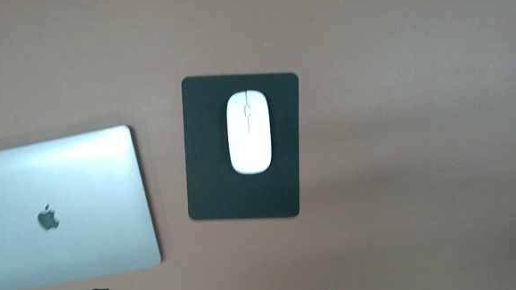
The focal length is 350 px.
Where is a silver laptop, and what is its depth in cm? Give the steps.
Pixel: (53, 212)
Edges: (33, 144), (62, 282)
Apparent size = sqrt((62 - 33)^2 + (282 - 144)^2) = 141 px
True size ≈ 21.5 cm
Distance from the camera = focal length * true size / apparent size = 350 * 21.5 / 141 = 53.4 cm
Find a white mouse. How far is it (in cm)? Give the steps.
Pixel: (247, 107)
Edges: (246, 91), (252, 173)
Apparent size = sqrt((252 - 246)^2 + (173 - 91)^2) = 82 px
True size ≈ 11.4 cm
Distance from the camera = focal length * true size / apparent size = 350 * 11.4 / 82 = 48.7 cm
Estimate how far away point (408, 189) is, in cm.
50.8
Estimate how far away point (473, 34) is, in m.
0.473
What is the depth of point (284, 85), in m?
0.486
